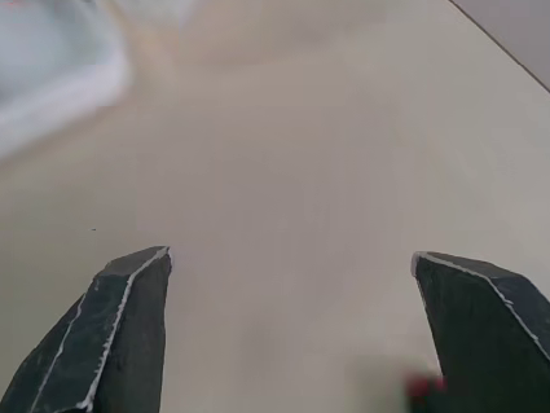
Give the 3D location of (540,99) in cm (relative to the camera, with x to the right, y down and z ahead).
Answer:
(10.4, -4.2, 20.4)

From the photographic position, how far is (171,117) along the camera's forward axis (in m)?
0.169

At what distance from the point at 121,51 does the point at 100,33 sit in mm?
10

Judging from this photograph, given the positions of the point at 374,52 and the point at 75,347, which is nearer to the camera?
the point at 75,347

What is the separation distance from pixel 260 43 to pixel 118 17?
5.1cm

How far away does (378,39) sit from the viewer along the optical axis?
19.9 cm

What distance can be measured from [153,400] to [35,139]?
0.108 m

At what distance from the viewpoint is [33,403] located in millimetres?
57

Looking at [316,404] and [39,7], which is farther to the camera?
[39,7]

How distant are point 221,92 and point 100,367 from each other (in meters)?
0.129

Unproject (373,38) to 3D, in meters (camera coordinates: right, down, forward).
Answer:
(0.038, -0.065, 0.199)

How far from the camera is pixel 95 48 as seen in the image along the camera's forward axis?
6.75 inches

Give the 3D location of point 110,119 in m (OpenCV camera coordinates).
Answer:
(-0.053, -0.028, 0.163)

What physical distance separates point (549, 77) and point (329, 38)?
92 mm

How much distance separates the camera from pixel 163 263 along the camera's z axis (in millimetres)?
93

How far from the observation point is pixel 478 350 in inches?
3.07

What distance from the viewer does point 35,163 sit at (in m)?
0.154

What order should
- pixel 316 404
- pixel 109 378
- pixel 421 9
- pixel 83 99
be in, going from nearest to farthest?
pixel 109 378, pixel 316 404, pixel 83 99, pixel 421 9

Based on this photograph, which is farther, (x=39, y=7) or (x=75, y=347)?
(x=39, y=7)

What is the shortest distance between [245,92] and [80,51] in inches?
2.25

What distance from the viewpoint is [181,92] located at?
17.2 centimetres

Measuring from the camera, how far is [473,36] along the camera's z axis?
0.687 ft

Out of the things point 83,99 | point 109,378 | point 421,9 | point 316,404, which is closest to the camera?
point 109,378
